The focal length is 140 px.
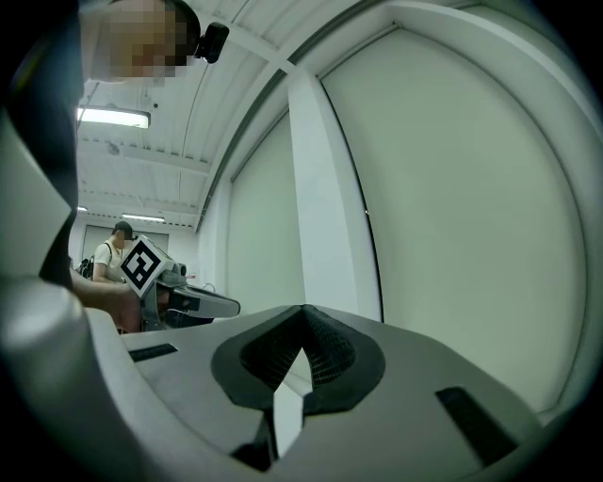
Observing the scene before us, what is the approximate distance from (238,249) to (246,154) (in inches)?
48.41

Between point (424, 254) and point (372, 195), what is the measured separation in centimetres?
29.8

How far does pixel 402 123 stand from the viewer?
42.6 centimetres

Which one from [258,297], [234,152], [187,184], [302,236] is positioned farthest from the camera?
[187,184]

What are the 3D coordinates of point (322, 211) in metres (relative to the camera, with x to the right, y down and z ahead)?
(0.070, -0.094, 0.494)

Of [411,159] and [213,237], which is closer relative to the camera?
[411,159]

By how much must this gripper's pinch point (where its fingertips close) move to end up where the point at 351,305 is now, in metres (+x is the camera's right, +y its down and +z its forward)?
(0.150, 0.144, 0.271)

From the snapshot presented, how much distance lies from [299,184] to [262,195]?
2.368 ft

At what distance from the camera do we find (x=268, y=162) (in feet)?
3.984

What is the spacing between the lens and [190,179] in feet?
7.370

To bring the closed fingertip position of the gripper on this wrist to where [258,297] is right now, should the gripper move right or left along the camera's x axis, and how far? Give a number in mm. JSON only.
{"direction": "left", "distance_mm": 360}

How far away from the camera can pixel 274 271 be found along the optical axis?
0.969 meters

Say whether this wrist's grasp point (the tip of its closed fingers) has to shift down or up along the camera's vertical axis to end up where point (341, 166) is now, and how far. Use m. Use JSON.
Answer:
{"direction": "up", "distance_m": 0.334}

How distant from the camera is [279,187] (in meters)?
1.034

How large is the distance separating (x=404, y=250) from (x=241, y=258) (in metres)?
1.427

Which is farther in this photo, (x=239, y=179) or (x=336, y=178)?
(x=239, y=179)

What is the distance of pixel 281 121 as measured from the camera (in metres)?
1.167

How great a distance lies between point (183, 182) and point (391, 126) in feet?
11.132

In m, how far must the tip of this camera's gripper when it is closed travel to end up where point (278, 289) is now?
0.880

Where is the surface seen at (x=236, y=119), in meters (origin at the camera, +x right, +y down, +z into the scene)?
(-0.734, -1.328, 1.231)

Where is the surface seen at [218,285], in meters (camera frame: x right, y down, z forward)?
(-1.084, 0.616, 1.617)

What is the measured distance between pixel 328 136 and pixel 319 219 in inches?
14.38

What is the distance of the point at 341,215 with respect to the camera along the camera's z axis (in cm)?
43.6

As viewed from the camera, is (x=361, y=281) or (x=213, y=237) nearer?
(x=361, y=281)

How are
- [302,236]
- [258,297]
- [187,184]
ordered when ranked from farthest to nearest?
[187,184] → [258,297] → [302,236]

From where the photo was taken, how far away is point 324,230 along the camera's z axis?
480 millimetres

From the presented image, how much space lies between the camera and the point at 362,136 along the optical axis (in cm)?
57.1
